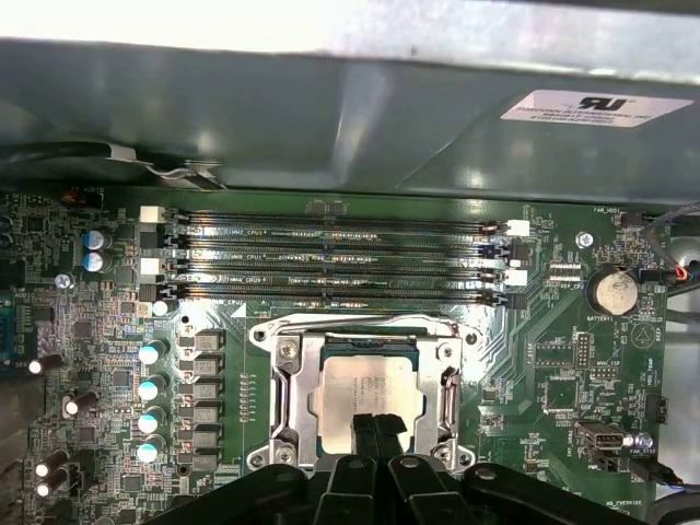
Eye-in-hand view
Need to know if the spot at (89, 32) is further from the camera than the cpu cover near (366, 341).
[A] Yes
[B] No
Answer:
B
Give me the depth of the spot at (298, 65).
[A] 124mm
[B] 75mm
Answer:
B
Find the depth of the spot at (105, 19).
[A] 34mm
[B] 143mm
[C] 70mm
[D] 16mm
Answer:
C
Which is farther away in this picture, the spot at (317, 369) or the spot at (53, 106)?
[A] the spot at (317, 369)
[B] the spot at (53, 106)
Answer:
A
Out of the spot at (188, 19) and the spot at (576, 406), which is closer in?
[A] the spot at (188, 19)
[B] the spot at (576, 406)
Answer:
A
